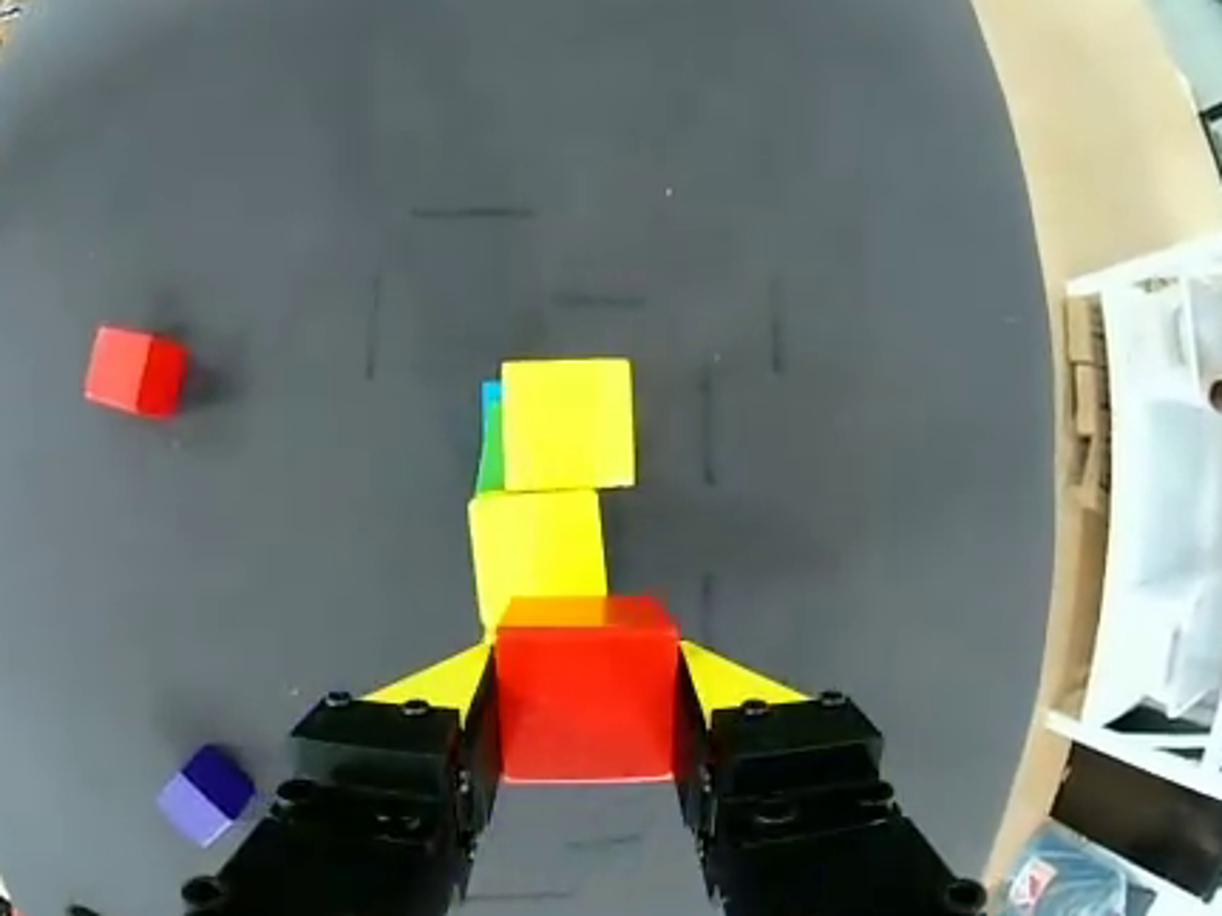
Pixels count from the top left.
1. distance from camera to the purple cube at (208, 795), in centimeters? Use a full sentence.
The purple cube at (208, 795) sits 16.6 cm from the camera.
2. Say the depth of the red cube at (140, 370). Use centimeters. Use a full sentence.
Along the camera's viewing axis, the red cube at (140, 370) is 17.2 cm out.
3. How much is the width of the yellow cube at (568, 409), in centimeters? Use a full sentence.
The real-world width of the yellow cube at (568, 409) is close to 2.9 cm.
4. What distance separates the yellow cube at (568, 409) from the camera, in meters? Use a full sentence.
The camera is separated from the yellow cube at (568, 409) by 0.137 m.
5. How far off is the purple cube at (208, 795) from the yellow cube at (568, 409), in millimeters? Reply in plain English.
Straight-line distance, the yellow cube at (568, 409) to the purple cube at (208, 795): 214 mm.
